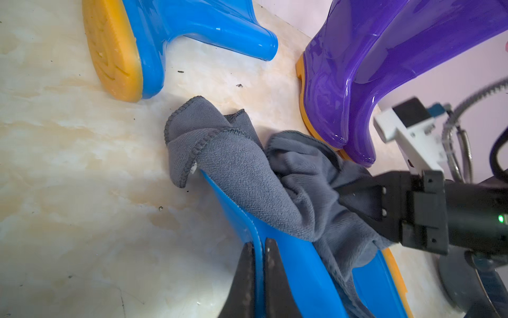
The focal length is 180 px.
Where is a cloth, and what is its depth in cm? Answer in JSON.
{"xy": [276, 188], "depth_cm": 12.8}
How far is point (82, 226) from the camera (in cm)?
13.3
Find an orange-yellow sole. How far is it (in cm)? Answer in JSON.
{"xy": [110, 35], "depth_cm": 13.3}
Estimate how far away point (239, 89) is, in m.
0.29
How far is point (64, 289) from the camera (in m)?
0.12
